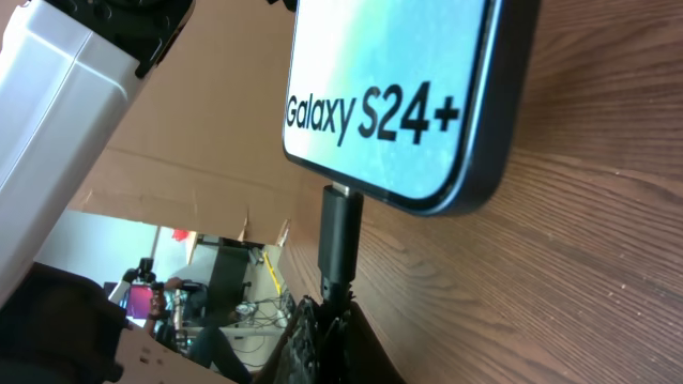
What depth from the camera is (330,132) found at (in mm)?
82

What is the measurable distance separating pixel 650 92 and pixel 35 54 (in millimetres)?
407

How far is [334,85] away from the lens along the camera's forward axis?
0.268 ft

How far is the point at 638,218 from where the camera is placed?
263mm

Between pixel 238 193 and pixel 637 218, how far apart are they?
737 mm

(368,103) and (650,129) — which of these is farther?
(650,129)

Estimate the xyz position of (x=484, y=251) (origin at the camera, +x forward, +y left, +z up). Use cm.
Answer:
(37.5, -15.4, -6.5)

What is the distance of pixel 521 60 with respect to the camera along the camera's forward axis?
4.6 cm

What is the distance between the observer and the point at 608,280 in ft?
0.888

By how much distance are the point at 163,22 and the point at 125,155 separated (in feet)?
2.082

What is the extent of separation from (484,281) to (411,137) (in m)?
0.357

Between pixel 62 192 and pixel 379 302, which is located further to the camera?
pixel 379 302

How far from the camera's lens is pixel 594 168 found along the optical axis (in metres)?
0.297

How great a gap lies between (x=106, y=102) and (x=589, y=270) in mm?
362

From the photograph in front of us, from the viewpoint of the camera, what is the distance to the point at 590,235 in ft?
0.947

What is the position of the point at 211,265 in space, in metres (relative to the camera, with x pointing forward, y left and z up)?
(3.628, 1.366, -0.775)

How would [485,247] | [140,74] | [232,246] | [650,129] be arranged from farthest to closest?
[232,246], [485,247], [650,129], [140,74]

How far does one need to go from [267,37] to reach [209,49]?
0.409 feet

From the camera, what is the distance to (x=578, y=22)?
33.7 cm

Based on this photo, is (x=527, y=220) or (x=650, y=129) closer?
(x=650, y=129)

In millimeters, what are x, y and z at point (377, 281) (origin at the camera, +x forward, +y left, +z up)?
(528, -54, -136)

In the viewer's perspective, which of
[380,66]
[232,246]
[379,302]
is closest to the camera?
[380,66]

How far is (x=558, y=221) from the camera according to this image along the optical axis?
0.313 meters
